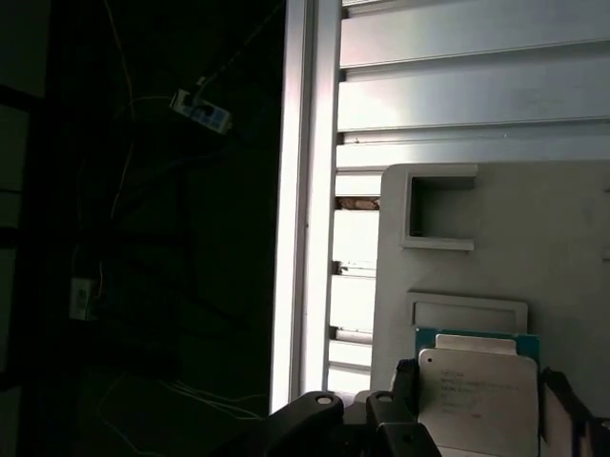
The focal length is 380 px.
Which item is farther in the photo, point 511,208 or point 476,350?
point 511,208

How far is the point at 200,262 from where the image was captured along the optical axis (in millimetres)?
1152

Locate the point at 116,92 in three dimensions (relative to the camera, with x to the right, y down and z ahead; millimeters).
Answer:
(-630, -484, 1267)

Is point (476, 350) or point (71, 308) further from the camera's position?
point (71, 308)

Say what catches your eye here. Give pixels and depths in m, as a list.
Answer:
- chip [477,395]: 0.125 m

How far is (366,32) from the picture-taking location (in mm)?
191

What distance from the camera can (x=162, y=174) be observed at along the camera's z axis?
3.946 feet

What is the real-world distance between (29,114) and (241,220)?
95.2cm

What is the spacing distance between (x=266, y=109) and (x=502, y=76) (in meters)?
0.98

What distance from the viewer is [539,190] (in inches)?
6.31

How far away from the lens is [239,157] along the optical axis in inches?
43.85

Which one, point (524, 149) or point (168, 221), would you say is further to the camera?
point (168, 221)

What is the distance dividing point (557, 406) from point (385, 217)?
96 mm

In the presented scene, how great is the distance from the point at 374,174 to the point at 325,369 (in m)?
0.11

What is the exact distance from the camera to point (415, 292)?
0.17 meters

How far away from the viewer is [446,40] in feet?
0.58

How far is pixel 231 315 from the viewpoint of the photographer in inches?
43.78

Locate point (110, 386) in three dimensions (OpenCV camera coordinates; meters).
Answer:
(-0.646, 0.504, 1.253)
